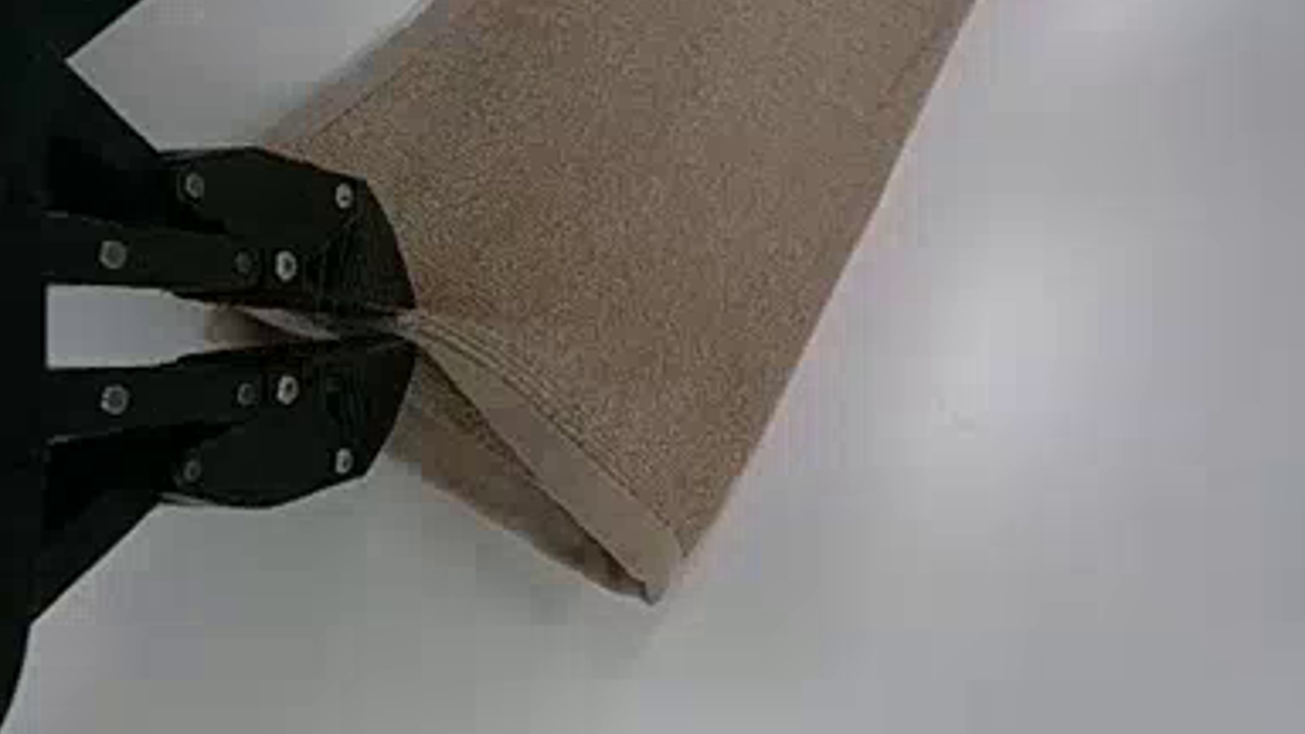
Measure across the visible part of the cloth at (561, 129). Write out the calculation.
Actual span ≈ 16.8 cm
Edges: (390, 44), (836, 268)
Apparent span = √((836 − 390)² + (268 − 44)²) = 499 px
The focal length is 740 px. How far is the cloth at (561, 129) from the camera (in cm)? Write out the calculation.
Distance = focal length × actual span / apparent span = 740 × 16.8 / 499 = 24.9 cm
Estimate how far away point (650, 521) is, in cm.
21.7
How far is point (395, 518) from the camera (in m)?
0.202
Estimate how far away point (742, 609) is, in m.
0.240
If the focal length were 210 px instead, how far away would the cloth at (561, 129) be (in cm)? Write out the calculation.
Distance = focal length × actual span / apparent span = 210 × 16.8 / 499 = 7.1 cm
